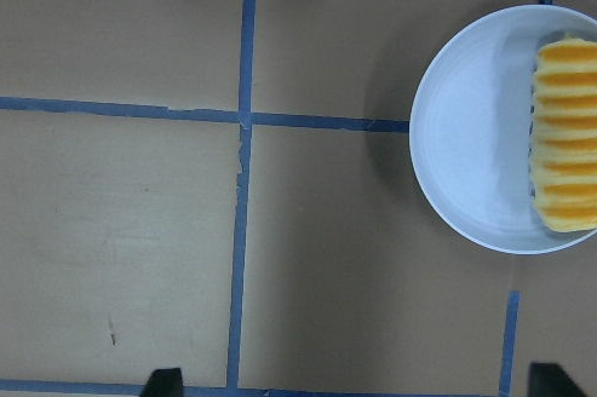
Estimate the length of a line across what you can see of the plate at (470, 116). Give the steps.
True size ≈ 20.1 cm
Edge pixels: (531, 5), (531, 253)
Apparent size = 253 − 5 = 248 px
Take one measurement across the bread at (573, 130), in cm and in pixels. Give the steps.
True size ≈ 15.3 cm
Edge pixels: (573, 38), (573, 230)
Apparent size = 230 − 38 = 192 px
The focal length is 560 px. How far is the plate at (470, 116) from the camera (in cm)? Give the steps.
Depth = focal length × true size / apparent size = 560 × 20.1 / 248 = 45.4 cm
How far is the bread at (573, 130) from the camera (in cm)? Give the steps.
Depth = focal length × true size / apparent size = 560 × 15.3 / 192 = 44.6 cm
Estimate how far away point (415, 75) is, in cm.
47.0
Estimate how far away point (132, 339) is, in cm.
48.2
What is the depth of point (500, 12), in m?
0.441
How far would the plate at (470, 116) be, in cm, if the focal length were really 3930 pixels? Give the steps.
Depth = focal length × true size / apparent size = 3930 × 20.1 / 248 = 318.5 cm
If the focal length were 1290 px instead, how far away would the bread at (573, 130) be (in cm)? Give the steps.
Depth = focal length × true size / apparent size = 1290 × 15.3 / 192 = 102.8 cm
